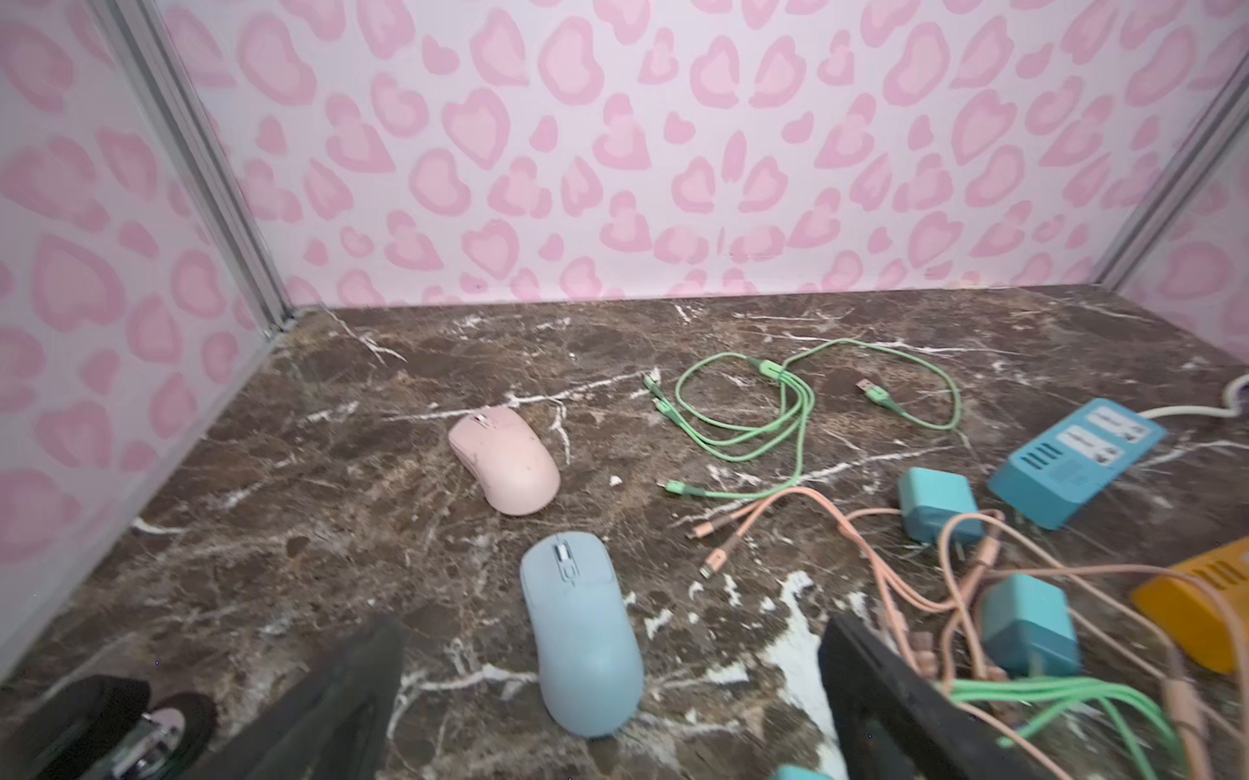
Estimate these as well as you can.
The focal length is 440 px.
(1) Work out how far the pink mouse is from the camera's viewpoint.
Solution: roughly 33.5 centimeters
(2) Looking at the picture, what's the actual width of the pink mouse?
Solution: roughly 5.5 centimeters
